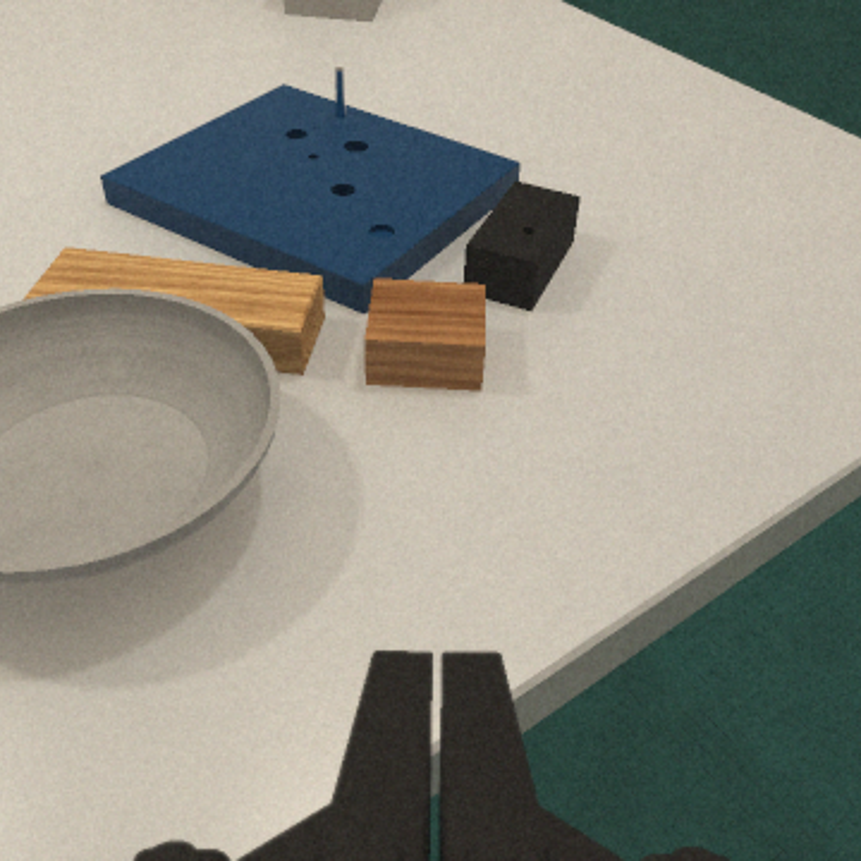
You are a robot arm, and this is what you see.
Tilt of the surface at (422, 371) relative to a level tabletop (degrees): 90
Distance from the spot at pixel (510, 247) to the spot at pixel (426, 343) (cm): 7.2
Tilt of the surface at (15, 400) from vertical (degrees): 52
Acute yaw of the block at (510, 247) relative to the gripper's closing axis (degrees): 68
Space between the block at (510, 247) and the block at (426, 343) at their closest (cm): 2.0
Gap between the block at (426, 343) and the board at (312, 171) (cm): 0.7
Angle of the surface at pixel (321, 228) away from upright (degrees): 90
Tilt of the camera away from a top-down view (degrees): 47
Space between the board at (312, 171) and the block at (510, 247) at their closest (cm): 1.5
